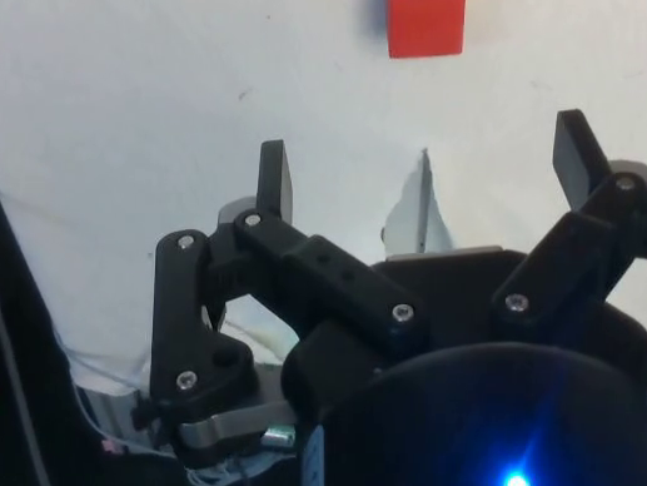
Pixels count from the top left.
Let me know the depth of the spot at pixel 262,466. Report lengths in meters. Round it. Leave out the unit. 0.93
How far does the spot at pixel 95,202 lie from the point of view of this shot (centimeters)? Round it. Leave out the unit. 68
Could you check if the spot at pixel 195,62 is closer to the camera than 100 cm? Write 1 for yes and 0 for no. 1
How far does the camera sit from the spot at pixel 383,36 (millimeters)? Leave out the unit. 561
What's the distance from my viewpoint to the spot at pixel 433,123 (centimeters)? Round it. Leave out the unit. 61
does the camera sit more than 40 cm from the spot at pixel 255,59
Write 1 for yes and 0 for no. 1
